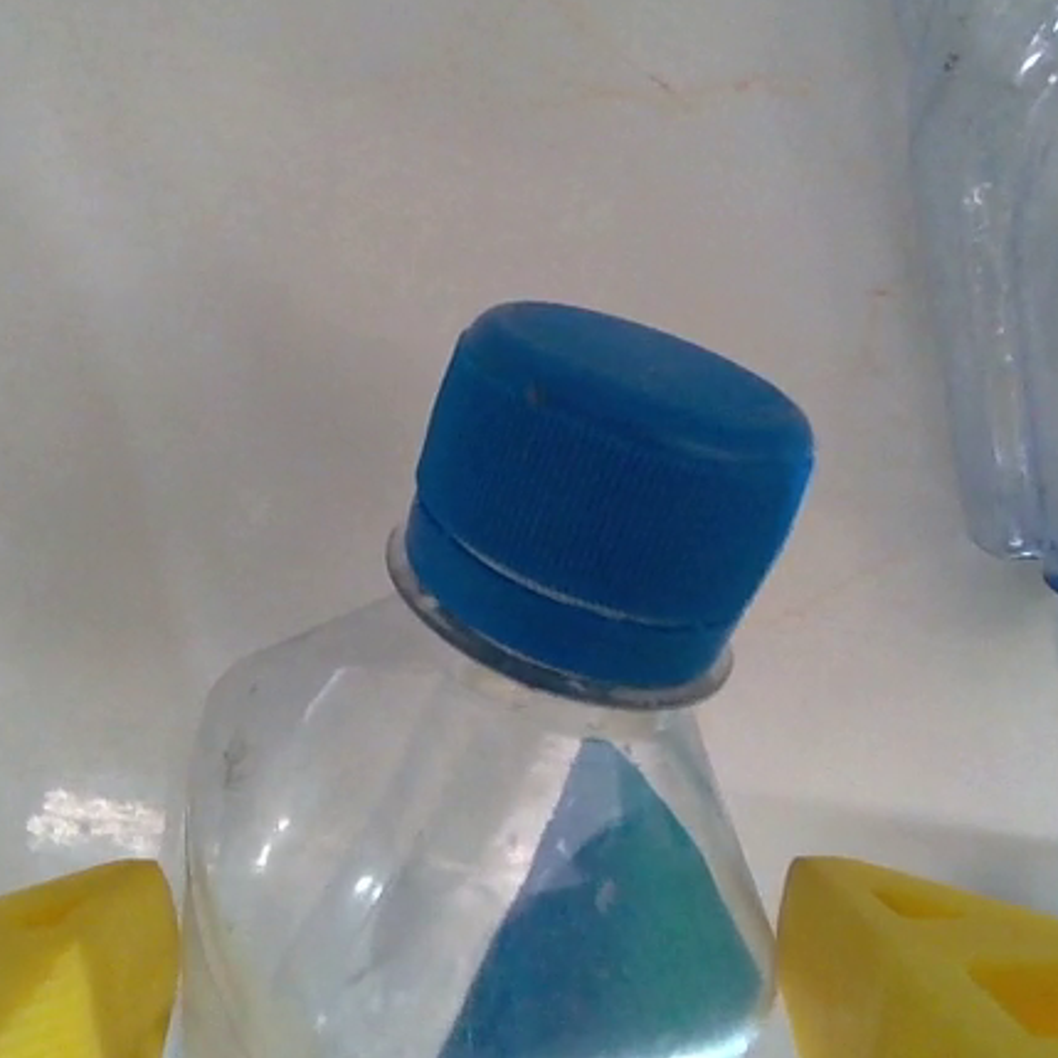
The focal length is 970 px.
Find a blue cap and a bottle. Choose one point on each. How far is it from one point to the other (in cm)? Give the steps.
Blue cap: pixel (610, 477), depth ≈ 7.7 cm
Bottle: pixel (477, 921), depth ≈ 8.3 cm
Offset across the image ≈ 3.9 cm
Depth offset = 8.3 - 7.7 = 0.6 cm
Total distance = sqrt(offset across the image^2 + depth offset^2) = sqrt(3.9^2 + 0.6^2) = 3.9 cm
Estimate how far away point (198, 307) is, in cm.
13.8
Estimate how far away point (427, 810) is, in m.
0.087
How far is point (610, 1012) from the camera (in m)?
0.082
